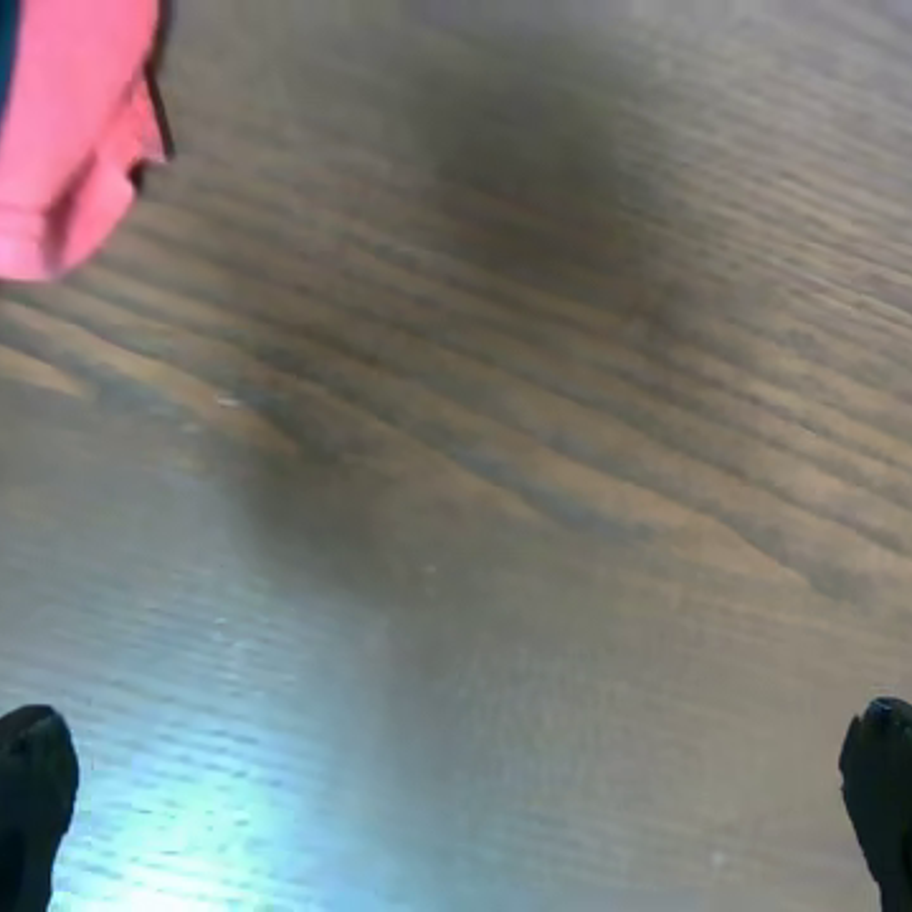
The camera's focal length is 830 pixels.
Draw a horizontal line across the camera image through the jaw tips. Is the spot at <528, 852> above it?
No.
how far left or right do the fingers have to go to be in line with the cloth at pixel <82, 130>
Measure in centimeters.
Maybe 10.1 centimeters to the left.
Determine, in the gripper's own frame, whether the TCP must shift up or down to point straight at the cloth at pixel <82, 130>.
It's up.
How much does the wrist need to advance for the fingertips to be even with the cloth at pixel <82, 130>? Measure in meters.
That'd be 0.162 meters.
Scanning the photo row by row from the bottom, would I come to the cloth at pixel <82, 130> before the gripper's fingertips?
No.
